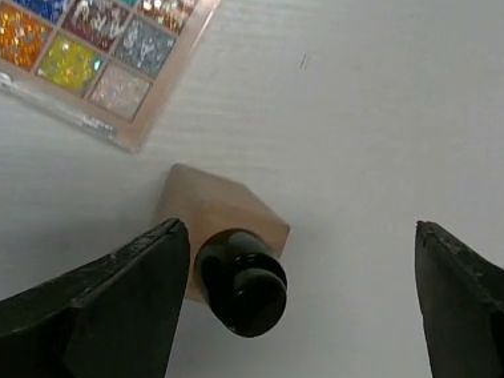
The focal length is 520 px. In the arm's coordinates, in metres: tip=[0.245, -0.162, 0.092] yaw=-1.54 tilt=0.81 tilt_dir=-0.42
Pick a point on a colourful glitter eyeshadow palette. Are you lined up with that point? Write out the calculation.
Colourful glitter eyeshadow palette: pixel (84, 21)
Where the gripper would land, going straight down: (269, 211)
Offset right in the image ≈ -0.051 m
Offset up in the image ≈ 0.065 m
Image right, in the arm's axes = (cos(yaw), sin(yaw)) = (cos(-1.54), sin(-1.54)) = (0.031, -1.000)
Image up, in the arm's axes = (-sin(yaw), cos(yaw)) = (1.000, 0.031)
Move = offset right · image right + offset up · image up = -0.051 · (0.031, -1.000) + 0.065 · (1.000, 0.031) = (0.063, 0.053) m
Goal = tip + move = (0.245, -0.162) + (0.063, 0.053) = (0.308, -0.109) m
Distance to move = √(0.063² + 0.053²) = 0.082 m
Lined up (within 0.02 m)? 0.082 ≥ 0.02, so no
